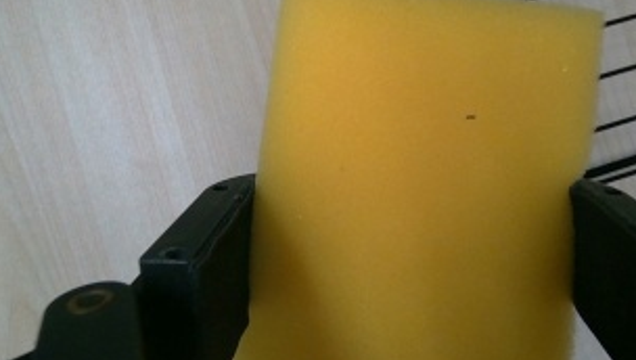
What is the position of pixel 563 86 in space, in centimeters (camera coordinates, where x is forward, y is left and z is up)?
(7.6, -4.4, 1.7)

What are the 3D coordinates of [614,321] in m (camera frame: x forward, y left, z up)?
(0.068, -0.047, -0.023)

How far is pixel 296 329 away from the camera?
8.2 centimetres

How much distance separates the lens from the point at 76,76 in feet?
0.636

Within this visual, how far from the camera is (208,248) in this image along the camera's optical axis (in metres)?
0.064

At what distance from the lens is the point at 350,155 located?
7.8 cm

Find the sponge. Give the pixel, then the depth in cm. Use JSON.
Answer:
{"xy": [423, 201], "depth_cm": 7.7}

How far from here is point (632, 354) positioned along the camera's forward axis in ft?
0.215

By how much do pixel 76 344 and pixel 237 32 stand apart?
0.160 metres

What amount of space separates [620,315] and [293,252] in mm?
54

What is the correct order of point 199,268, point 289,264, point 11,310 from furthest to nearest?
point 11,310
point 289,264
point 199,268

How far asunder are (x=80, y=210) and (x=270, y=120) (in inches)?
5.46

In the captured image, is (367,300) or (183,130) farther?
(183,130)

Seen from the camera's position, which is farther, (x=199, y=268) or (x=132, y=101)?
(x=132, y=101)

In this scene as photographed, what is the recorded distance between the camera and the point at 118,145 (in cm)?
19.1

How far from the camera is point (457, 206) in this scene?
0.077m

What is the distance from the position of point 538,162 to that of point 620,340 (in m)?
0.031

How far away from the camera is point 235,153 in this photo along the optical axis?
189 mm
